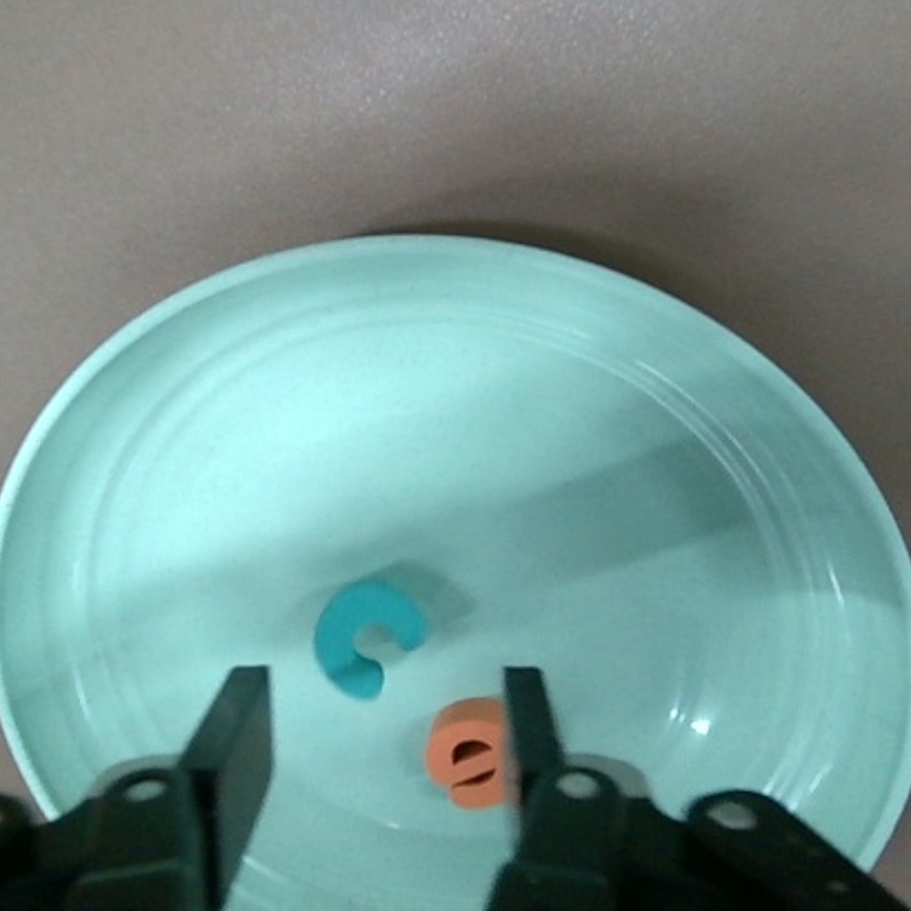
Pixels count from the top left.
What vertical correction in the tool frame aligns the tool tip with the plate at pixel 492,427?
Move 2.1 inches up.
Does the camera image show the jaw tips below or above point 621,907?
The jaw tips appear above point 621,907 in the camera image.
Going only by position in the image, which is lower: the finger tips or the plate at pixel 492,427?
The finger tips are lower in the image.
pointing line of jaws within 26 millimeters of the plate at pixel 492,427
no
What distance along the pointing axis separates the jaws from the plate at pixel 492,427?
It's 0.7 inches.
